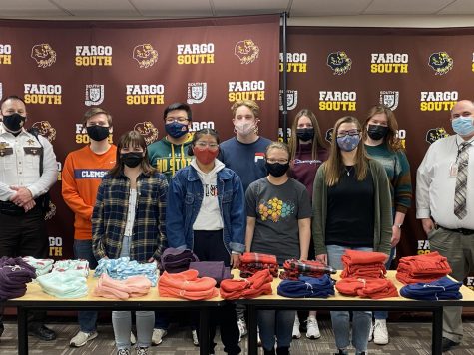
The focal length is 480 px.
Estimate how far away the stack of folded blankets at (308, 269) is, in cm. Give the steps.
Edges: (280, 272), (336, 272)
Real span ≈ 29.6 cm
Span in the image = 336 − 280 = 56 px
Distance = focal length × real span / span in the image = 480 × 29.6 / 56 = 253.7 cm
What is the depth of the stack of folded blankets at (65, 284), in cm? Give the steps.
Edges: (37, 283), (87, 281)
Real span ≈ 25.2 cm
Span in the image = √((87 − 37)² + (283 − 281)²) = 50 px
Distance = focal length × real span / span in the image = 480 × 25.2 / 50 = 241.9 cm
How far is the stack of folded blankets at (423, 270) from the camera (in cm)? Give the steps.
Edges: (396, 274), (449, 264)
Real span ≈ 28.5 cm
Span in the image = √((449 − 396)² + (274 − 264)²) = 54 px
Distance = focal length × real span / span in the image = 480 × 28.5 / 54 = 253.3 cm
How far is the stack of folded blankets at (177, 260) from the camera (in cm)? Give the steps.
Edges: (160, 259), (198, 259)
Real span ≈ 20.6 cm
Span in the image = 198 − 160 = 38 px
Distance = focal length × real span / span in the image = 480 × 20.6 / 38 = 260.2 cm
